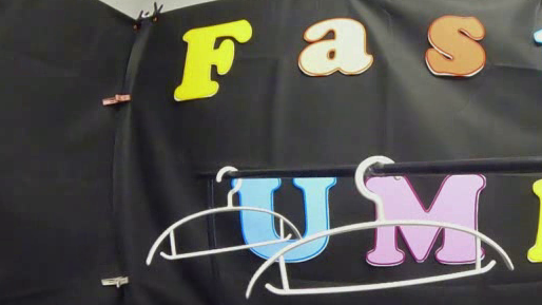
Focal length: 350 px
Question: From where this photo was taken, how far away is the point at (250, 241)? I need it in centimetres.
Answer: Around 99.7 centimetres.

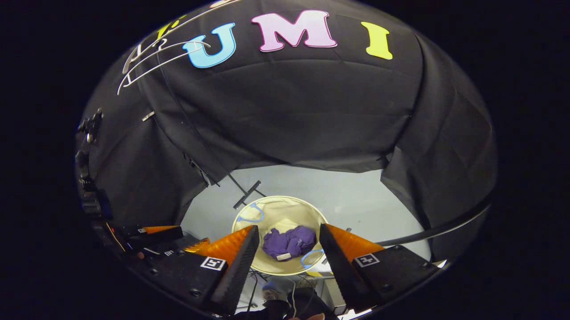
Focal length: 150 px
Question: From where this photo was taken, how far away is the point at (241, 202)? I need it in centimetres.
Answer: Around 122.8 centimetres.

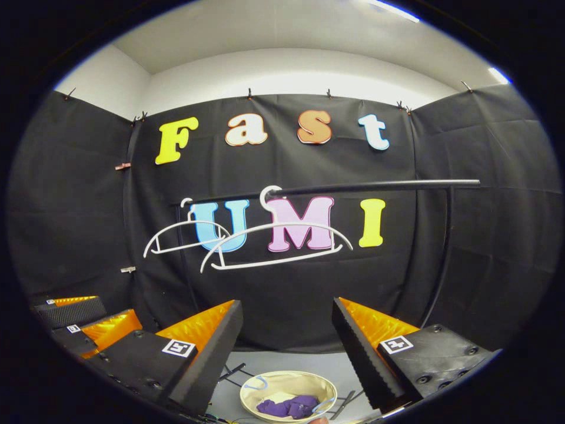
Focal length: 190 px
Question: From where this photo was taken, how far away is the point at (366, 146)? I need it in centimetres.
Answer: Around 101.1 centimetres.

